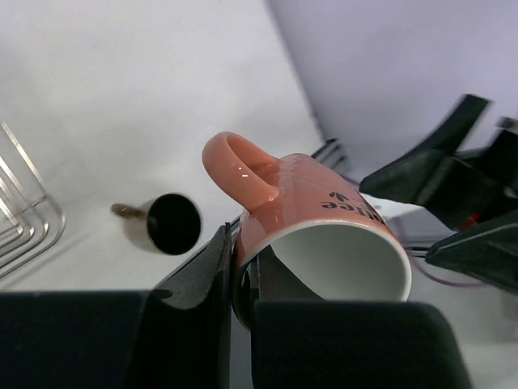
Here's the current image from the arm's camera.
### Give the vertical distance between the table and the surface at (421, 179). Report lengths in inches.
11.9 in.

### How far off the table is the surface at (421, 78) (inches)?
8.6 in.

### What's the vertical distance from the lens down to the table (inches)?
15.4 in.

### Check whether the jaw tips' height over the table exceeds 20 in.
No.

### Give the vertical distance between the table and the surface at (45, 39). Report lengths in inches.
0.0 in.

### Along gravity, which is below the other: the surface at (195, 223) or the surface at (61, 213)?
The surface at (61, 213).

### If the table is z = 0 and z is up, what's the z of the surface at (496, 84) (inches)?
12.8 in.

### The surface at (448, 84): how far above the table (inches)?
10.1 in.

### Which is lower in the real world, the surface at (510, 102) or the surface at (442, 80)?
The surface at (442, 80).

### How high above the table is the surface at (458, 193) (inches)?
12.8 in.

